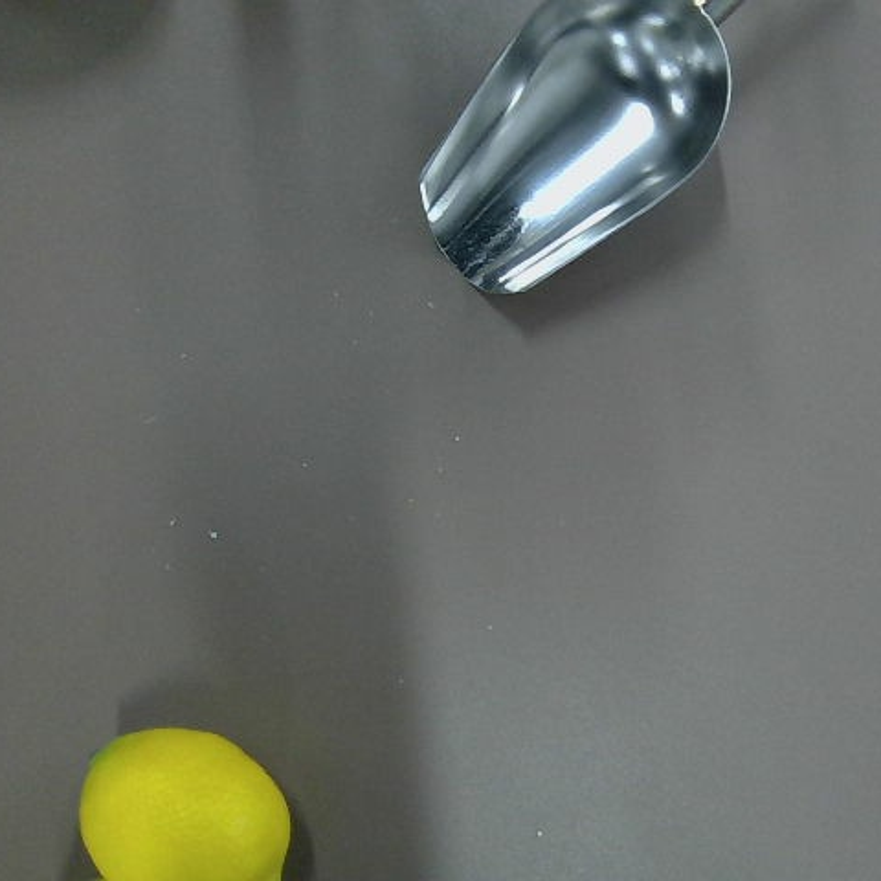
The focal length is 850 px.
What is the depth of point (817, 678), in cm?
37.6
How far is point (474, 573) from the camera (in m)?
0.379
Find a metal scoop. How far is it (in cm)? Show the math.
Location: (599, 109)
Edges: (500, 59), (670, 191)
Apparent size = √((670 − 500)² + (191 − 59)²) = 215 px
Physical size ≈ 9.3 cm
Distance from the camera = focal length × physical size ÷ apparent size = 850 × 9.3 ÷ 215 = 36.8 cm
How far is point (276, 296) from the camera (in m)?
0.385
